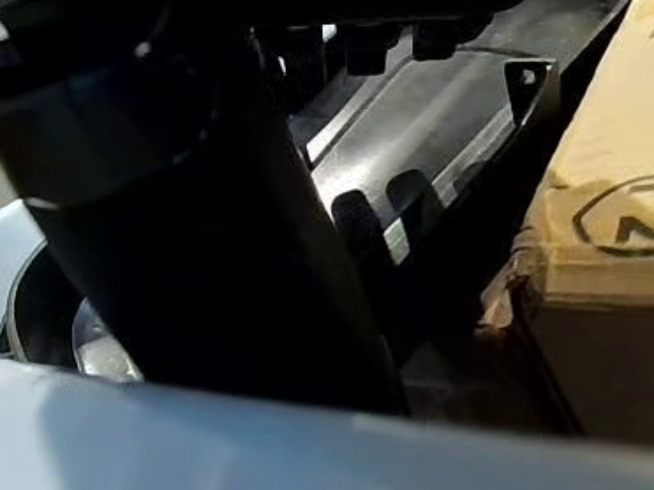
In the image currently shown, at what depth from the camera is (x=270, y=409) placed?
6.5cm

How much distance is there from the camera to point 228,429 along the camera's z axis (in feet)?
0.208

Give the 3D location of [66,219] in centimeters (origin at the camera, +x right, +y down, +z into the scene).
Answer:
(-3.0, -0.3, 6.0)

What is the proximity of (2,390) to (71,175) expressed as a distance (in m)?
0.053

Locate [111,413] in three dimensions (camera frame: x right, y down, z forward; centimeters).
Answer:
(-2.9, 2.3, 7.3)

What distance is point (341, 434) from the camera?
58 mm

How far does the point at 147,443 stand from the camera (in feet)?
0.222

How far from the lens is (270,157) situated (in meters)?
0.063

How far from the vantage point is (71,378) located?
84 millimetres

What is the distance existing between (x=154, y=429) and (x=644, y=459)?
5.3cm

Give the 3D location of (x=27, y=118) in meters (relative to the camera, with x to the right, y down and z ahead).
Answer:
(-0.031, -0.013, 0.053)

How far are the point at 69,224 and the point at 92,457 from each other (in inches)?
1.25

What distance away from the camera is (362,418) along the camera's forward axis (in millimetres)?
59

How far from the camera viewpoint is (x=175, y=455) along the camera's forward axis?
0.065 metres

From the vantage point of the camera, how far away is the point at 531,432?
107 mm

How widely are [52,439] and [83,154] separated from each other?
44mm

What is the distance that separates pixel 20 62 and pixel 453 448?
0.058 meters
